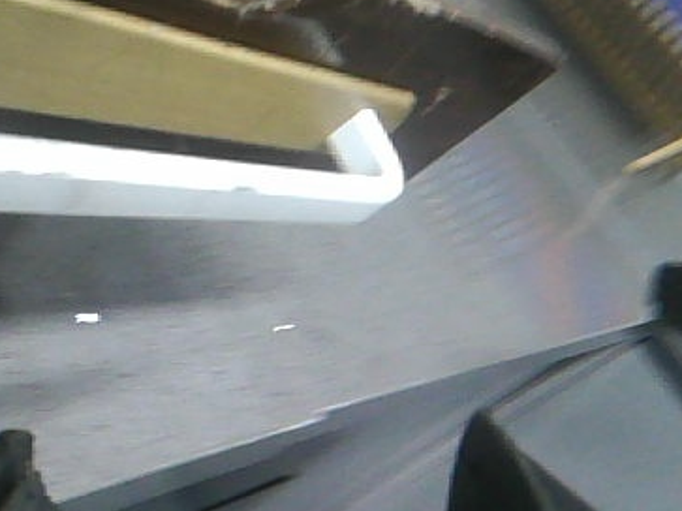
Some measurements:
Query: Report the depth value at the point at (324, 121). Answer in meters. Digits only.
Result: 0.246
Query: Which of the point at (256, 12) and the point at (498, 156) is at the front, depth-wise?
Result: point at (256, 12)
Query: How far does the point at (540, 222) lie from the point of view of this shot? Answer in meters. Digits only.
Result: 0.811
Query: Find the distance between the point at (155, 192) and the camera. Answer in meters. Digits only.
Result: 0.164
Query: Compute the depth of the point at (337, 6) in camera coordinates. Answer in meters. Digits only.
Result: 0.206
